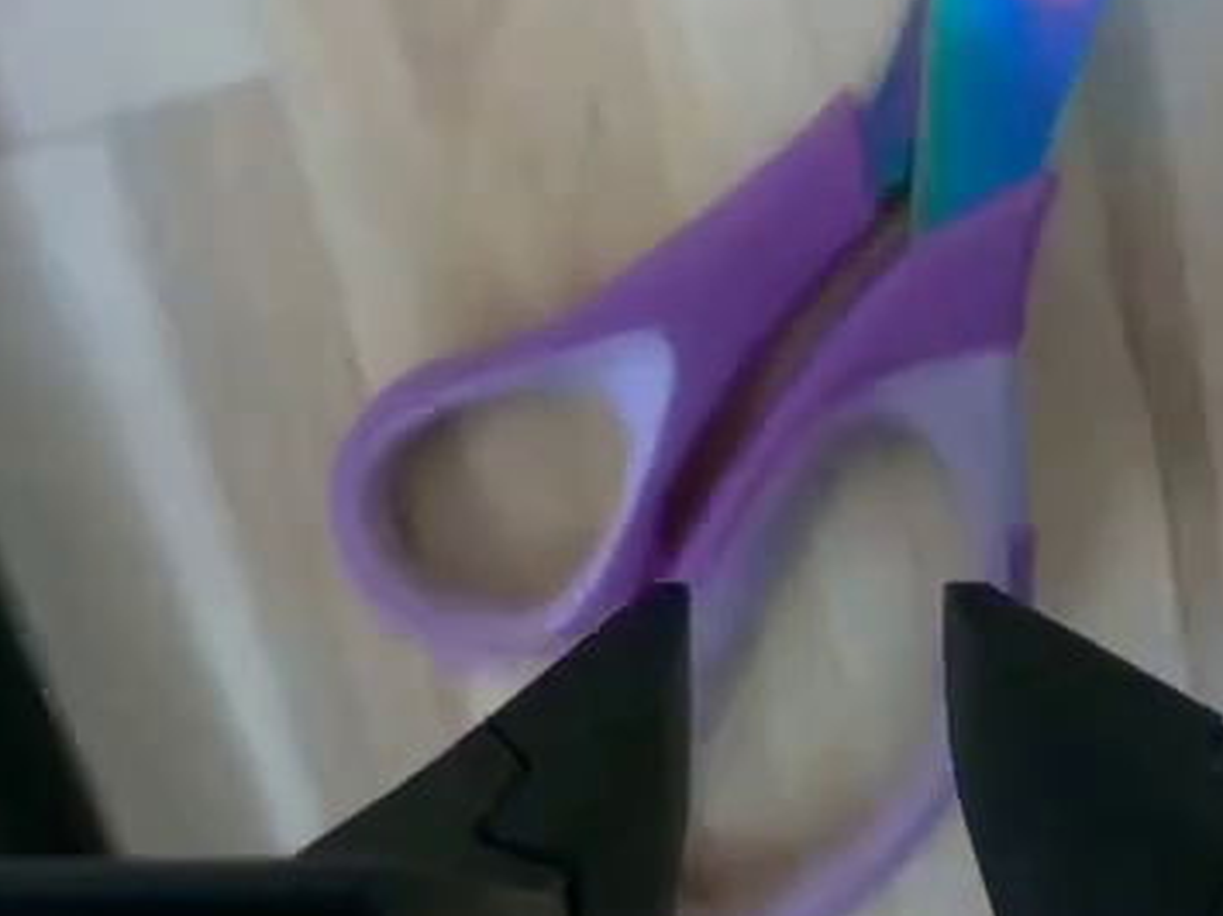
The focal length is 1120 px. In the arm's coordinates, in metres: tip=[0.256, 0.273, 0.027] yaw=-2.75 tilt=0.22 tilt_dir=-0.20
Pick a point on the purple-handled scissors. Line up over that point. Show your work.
Purple-handled scissors: at (745, 463)
Where the gripper would land: (848, 530)
Offset right in the image ≈ -0.012 m
Offset up in the image ≈ 0.010 m
Image right, in the arm's axes = (cos(yaw), sin(yaw)) = (cos(-2.75), sin(-2.75)) = (-0.924, -0.382)
Image up, in the arm's axes = (-sin(yaw), cos(yaw)) = (0.382, -0.924)
Move = offset right × image right + offset up × image up = -0.012 × (-0.924, -0.382) + 0.010 × (0.382, -0.924) = (0.015, -0.005) m
New position = tip + move = (0.256, 0.273) + (0.015, -0.005) = (0.271, 0.268) m
Length of the move = √(0.015² + (-0.005)²) = 0.016 m
Lined up already (within 0.02 m)? 0.016 < 0.02, so yes
